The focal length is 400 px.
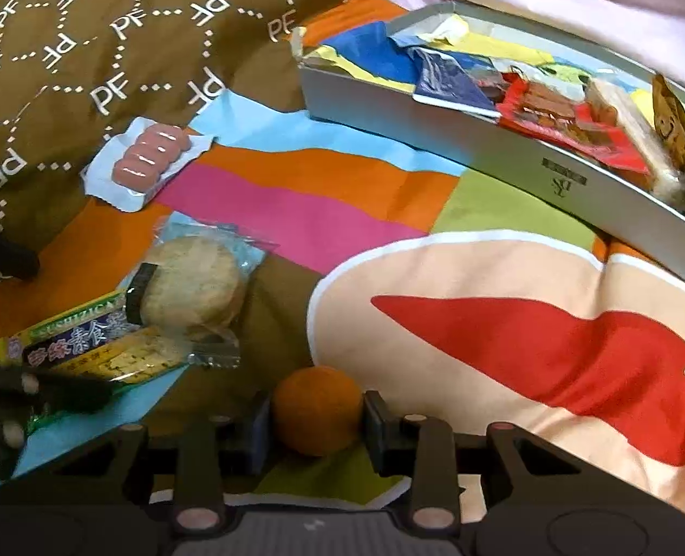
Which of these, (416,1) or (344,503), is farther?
(416,1)

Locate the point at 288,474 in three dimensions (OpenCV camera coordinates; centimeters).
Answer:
(-2.1, 7.8, 14.5)

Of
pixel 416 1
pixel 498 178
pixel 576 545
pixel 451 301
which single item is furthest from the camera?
pixel 416 1

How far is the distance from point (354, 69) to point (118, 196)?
0.525 feet

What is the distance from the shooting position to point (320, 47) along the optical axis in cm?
23.8

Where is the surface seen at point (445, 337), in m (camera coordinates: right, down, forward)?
(0.044, 0.025, 0.168)

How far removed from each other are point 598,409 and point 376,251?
0.402 ft

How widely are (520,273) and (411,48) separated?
0.22 metres

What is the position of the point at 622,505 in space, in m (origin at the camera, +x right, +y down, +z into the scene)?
(0.050, 0.038, 0.049)

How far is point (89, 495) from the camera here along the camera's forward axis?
0.05 metres

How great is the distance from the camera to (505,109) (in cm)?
19.4

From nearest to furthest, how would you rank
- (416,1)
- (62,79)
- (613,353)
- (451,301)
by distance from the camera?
(613,353), (451,301), (62,79), (416,1)

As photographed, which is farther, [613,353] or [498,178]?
[498,178]

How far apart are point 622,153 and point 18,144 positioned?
1.163ft

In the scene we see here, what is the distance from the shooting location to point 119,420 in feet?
0.50

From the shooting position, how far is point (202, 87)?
0.877 ft

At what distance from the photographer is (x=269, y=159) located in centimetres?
23.8

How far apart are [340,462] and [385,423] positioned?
5.6 cm

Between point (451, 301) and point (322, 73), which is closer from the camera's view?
point (451, 301)

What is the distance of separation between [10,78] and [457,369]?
15.49 inches

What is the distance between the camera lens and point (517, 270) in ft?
0.56

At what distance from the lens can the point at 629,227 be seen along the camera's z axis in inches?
6.31

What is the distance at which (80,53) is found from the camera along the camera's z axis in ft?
0.78
